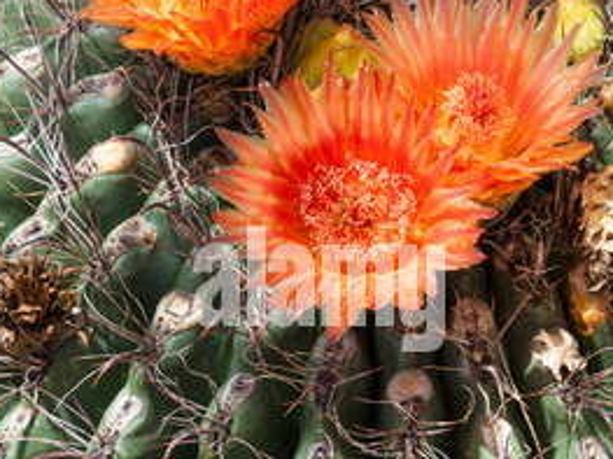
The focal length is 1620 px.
camera-to-spot at x=94, y=320 distance: 0.396 metres
depth to the orange cactus flower at pixel x=348, y=199: 0.368 metres
distance from camera to the spot at x=110, y=443: 0.380 metres
